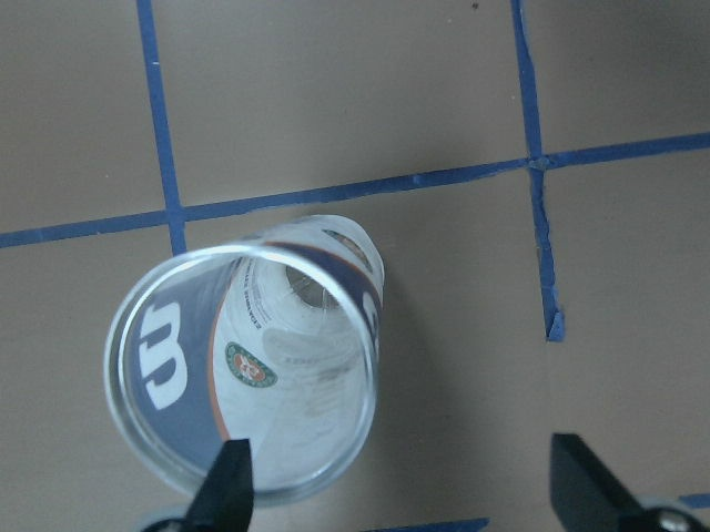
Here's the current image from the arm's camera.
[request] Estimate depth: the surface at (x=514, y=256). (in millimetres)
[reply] Roughly 341 mm from the viewpoint.
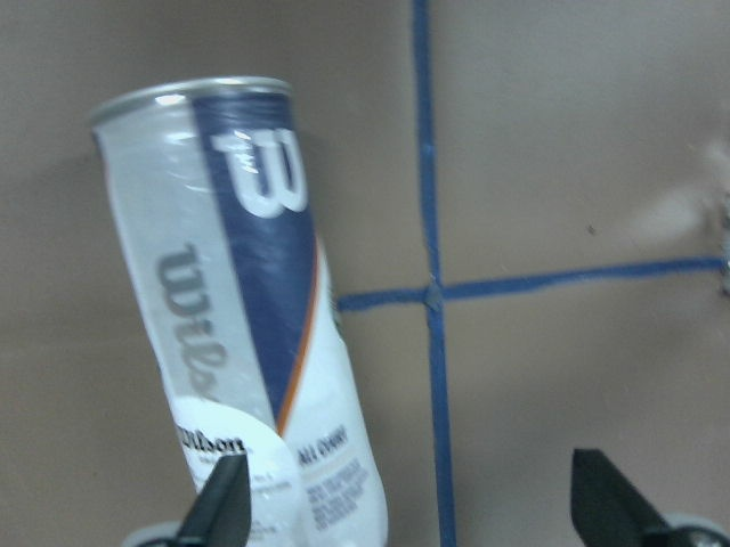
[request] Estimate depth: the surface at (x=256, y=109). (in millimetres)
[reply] Roughly 181 mm from the viewpoint.
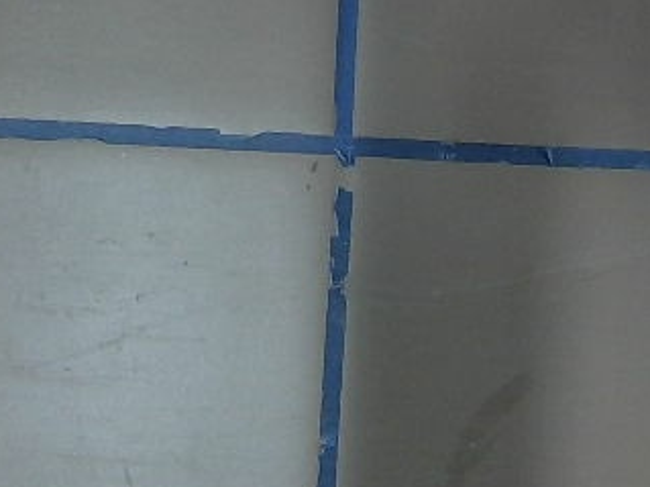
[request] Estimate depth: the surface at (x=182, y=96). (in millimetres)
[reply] Roughly 472 mm from the viewpoint.
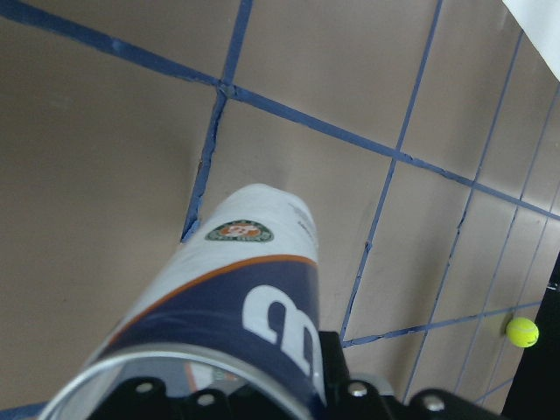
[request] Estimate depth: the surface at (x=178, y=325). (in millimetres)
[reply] Roughly 123 mm from the viewpoint.
